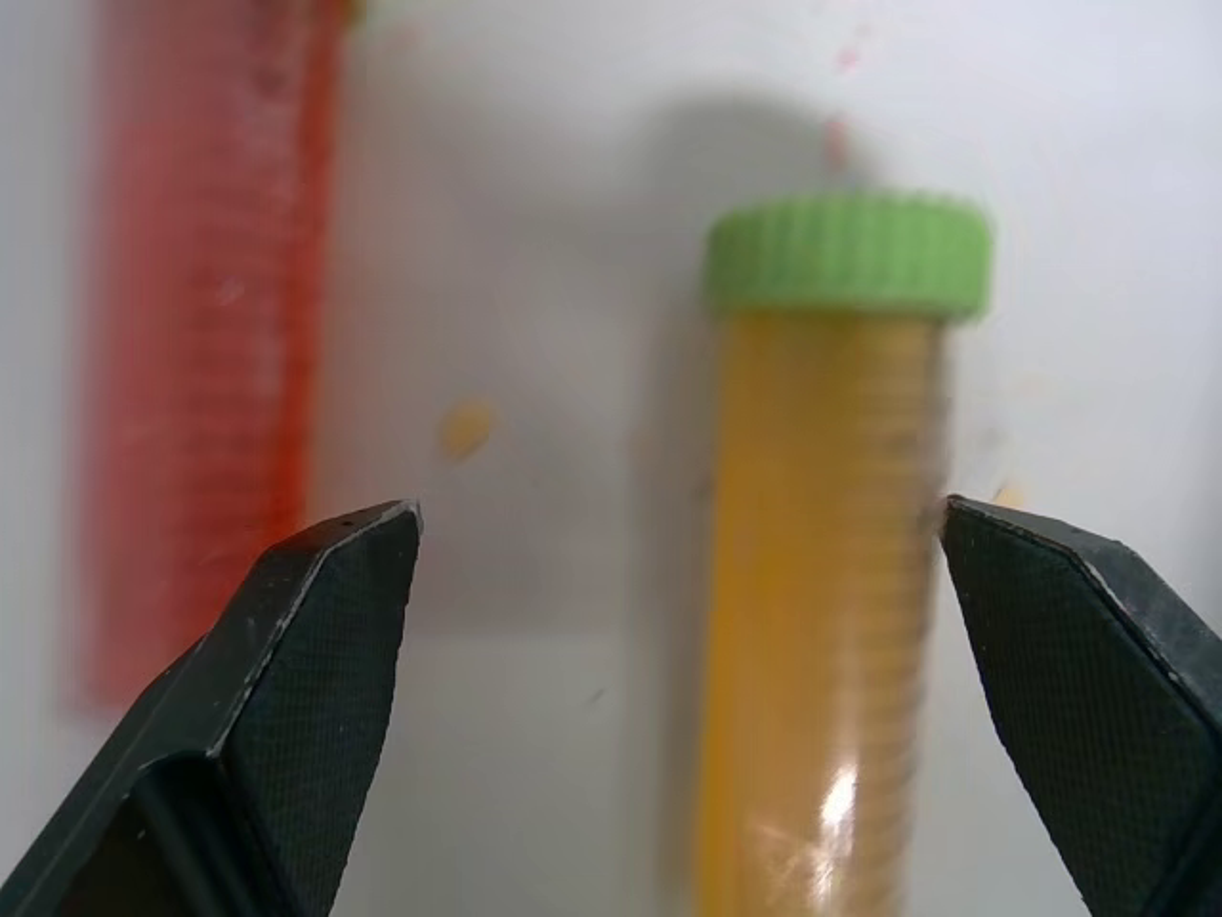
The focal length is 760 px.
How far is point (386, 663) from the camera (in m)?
0.087
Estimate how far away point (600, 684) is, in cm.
11.4
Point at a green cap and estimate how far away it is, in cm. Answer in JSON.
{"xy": [842, 253], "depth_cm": 8.7}
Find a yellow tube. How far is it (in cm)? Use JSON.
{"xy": [829, 444], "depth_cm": 9.2}
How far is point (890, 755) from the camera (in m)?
0.099
